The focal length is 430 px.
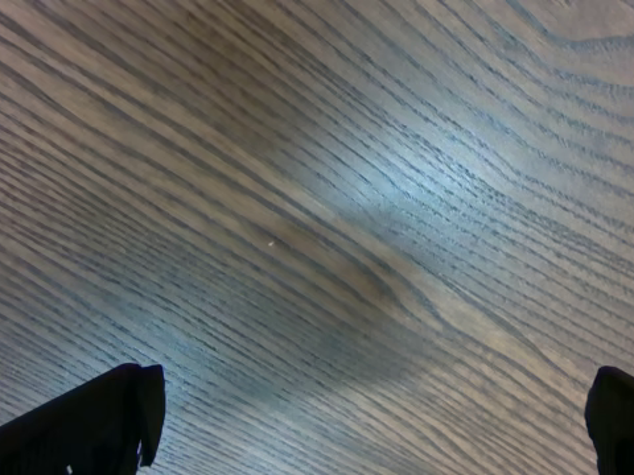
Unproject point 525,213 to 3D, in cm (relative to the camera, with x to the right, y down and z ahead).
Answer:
(8.1, -1.0, 15.9)

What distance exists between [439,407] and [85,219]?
15.1 cm

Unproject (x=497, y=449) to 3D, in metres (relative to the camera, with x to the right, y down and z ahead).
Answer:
(0.078, 0.092, 0.178)

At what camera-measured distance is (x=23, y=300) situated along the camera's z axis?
0.520ft

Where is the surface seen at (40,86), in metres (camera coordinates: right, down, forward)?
(-0.088, -0.049, 0.146)

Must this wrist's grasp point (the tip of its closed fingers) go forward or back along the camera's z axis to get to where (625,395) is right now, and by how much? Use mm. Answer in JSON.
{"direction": "back", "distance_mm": 20}

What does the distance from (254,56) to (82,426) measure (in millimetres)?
118

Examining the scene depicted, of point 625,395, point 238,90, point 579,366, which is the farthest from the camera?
point 579,366

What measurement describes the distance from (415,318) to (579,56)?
11.6cm

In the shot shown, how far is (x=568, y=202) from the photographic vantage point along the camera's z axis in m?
0.159

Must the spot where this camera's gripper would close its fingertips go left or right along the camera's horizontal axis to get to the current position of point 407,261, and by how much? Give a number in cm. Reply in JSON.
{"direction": "right", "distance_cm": 2.6}

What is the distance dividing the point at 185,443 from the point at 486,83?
0.178m

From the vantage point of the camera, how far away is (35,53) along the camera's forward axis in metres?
0.144

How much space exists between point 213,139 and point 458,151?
0.287 feet

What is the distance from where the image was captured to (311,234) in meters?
0.158

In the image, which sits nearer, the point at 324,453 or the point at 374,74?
the point at 374,74

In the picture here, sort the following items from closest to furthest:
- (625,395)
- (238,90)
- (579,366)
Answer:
(625,395) < (238,90) < (579,366)

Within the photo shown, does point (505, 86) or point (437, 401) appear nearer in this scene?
point (505, 86)

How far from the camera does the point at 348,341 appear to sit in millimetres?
166

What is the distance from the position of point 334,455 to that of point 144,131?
0.143 meters

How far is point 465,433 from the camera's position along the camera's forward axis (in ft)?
0.576

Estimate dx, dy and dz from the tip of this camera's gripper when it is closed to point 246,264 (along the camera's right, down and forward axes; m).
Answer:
(-0.034, -0.024, 0.064)

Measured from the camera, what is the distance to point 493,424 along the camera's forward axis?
17.5 centimetres

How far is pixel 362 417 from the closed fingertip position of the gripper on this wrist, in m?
0.087

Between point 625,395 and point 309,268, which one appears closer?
point 625,395

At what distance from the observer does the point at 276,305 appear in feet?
0.532

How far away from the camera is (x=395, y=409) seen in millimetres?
172
